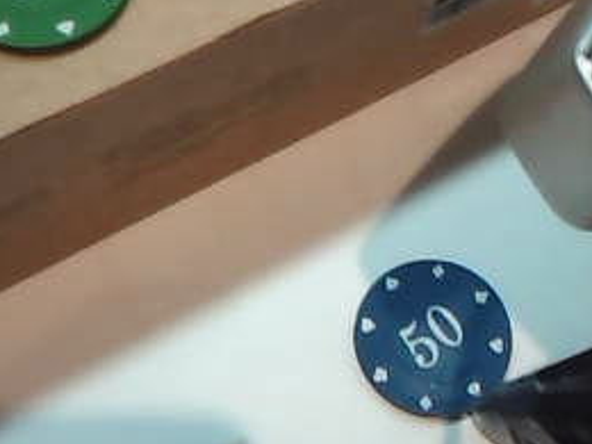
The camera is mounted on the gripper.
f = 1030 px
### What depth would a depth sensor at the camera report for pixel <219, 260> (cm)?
26.4

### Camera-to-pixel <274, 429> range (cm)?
25.0

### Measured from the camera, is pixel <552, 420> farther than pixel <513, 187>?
no

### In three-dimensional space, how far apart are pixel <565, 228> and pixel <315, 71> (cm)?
7.9

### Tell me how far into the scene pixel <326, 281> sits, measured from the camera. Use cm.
26.3

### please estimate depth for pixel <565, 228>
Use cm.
26.8

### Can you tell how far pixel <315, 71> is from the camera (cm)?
24.5

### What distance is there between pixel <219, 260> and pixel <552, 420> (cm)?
9.1

